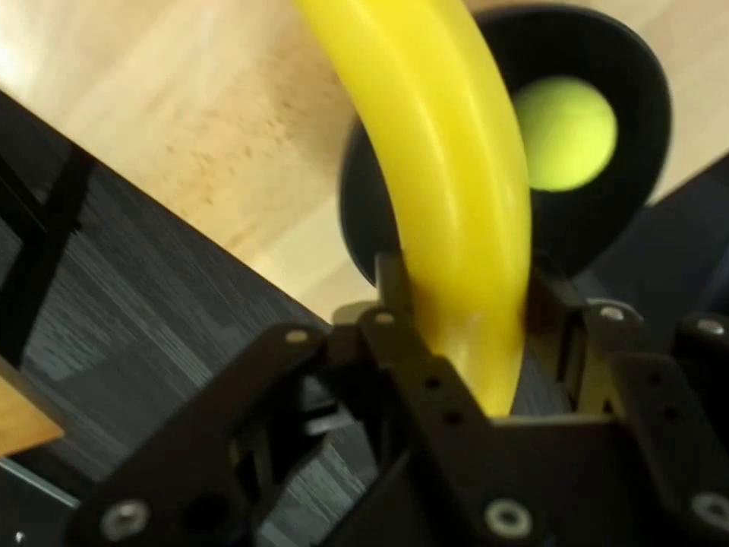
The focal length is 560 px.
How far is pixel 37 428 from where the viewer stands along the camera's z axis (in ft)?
1.91

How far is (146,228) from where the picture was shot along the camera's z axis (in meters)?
1.19

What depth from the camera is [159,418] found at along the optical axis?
60.03 inches

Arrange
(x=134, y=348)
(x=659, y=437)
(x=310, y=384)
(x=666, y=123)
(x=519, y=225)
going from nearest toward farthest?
1. (x=659, y=437)
2. (x=310, y=384)
3. (x=519, y=225)
4. (x=666, y=123)
5. (x=134, y=348)

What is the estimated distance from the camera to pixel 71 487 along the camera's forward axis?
63.53 inches

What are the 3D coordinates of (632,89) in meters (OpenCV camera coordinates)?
(0.113, -0.078, 0.232)

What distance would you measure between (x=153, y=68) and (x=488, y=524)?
266 millimetres

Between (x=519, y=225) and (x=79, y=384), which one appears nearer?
(x=519, y=225)

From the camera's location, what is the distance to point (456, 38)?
12.6cm

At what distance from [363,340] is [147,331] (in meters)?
1.34

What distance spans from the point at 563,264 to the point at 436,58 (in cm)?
20.1

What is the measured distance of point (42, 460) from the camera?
1538mm

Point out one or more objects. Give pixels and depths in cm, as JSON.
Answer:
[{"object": "banana", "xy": [444, 153], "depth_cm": 13.1}]

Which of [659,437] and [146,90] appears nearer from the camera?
[659,437]

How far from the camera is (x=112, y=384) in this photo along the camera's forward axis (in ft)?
4.70

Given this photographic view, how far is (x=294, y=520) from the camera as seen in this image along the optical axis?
1760 mm

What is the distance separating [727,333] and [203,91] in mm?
248

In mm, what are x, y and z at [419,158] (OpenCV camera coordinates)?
(13, -28, 134)
